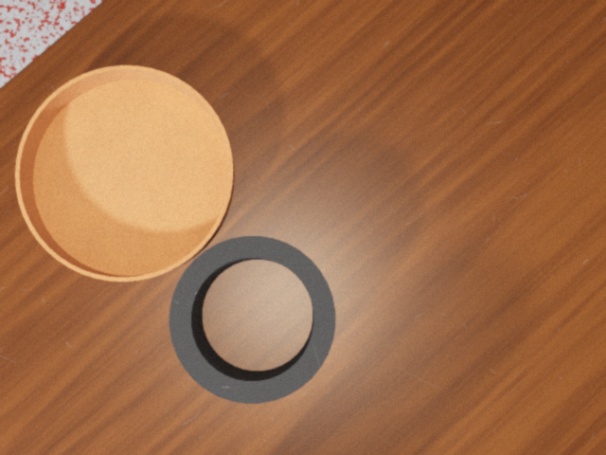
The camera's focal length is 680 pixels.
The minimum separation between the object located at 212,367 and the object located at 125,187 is 5mm.
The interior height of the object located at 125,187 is 20mm.
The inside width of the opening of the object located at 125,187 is 138mm.
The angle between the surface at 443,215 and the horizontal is 0 degrees.
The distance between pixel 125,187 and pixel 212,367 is 141mm.
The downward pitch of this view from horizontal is 86 degrees.
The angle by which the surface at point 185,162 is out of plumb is 90 degrees.
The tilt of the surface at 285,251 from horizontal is 0 degrees.
